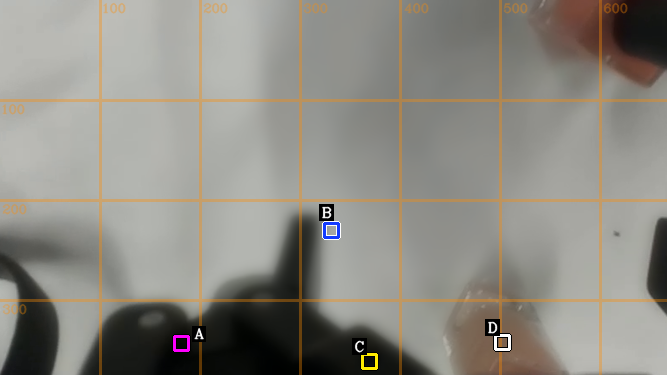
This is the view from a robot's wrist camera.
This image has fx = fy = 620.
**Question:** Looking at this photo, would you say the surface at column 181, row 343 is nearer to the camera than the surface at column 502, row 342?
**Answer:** yes

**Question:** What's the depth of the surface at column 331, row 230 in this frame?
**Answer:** 22.4 cm

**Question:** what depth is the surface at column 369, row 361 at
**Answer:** 9.2 cm

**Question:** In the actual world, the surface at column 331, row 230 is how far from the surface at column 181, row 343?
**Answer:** 11.9 cm

